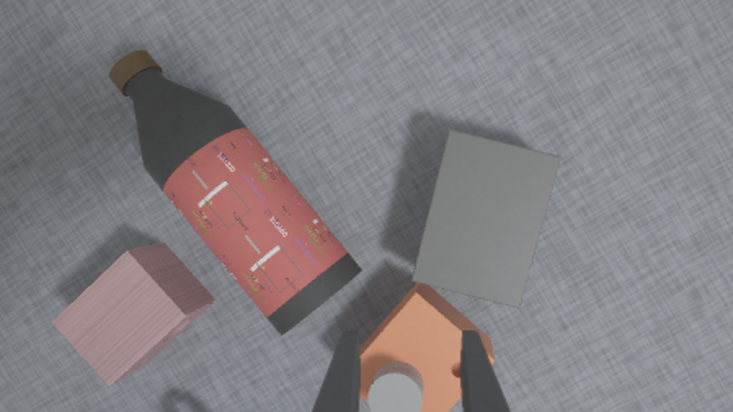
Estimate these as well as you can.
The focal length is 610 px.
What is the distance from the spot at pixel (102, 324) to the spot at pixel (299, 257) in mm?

145 millimetres

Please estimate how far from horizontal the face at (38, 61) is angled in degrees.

0°

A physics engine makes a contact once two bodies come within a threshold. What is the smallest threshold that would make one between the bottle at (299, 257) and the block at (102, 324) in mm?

37 millimetres

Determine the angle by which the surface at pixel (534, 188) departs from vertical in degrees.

90°

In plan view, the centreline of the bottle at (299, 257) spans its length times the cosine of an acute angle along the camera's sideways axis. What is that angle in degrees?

51°

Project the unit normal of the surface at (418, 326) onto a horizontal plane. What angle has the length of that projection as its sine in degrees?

0°

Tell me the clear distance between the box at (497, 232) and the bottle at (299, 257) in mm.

34 millimetres

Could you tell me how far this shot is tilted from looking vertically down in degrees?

9°

